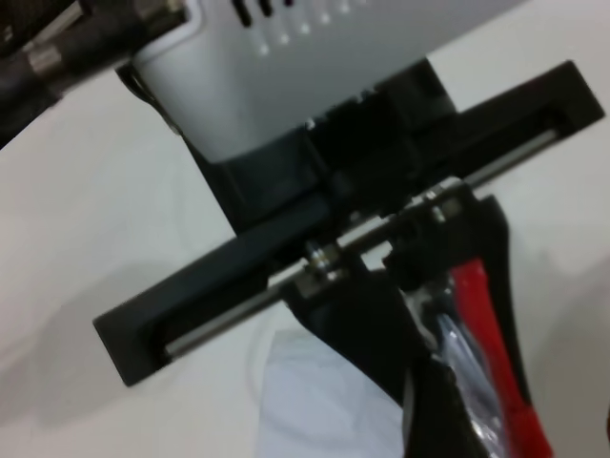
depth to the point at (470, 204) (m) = 0.126
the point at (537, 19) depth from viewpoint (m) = 0.364
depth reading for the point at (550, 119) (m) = 0.141
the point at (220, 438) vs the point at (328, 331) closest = point at (328, 331)
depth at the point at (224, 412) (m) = 0.337
